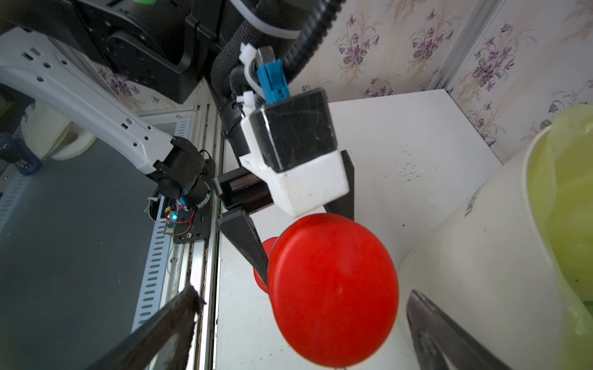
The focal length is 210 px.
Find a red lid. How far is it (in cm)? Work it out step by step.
Position in the image: (332, 278)
Edges: (271, 304), (395, 275)
Size in the image = √((395 − 271)² + (304 − 275)²) = 127 px
True size ≈ 6.2 cm
Distance from the camera = focal length × true size ÷ size in the image = 210 × 6.2 ÷ 127 = 10.3 cm
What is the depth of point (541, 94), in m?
0.464
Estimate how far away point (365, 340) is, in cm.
9.7
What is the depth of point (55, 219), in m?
0.459
